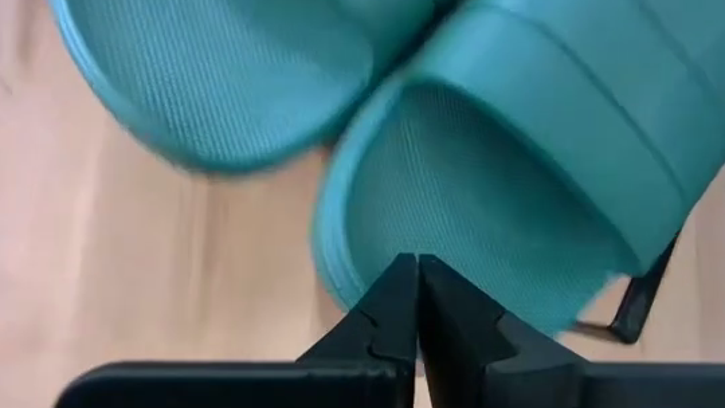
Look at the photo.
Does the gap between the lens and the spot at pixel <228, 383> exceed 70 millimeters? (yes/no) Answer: no
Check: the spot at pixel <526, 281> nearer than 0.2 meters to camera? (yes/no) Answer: yes
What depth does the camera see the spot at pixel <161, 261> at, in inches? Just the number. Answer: 10.6
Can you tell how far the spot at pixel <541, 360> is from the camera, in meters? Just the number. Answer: 0.058
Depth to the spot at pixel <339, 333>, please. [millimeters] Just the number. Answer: 66
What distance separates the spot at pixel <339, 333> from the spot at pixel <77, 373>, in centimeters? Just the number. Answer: 25.5
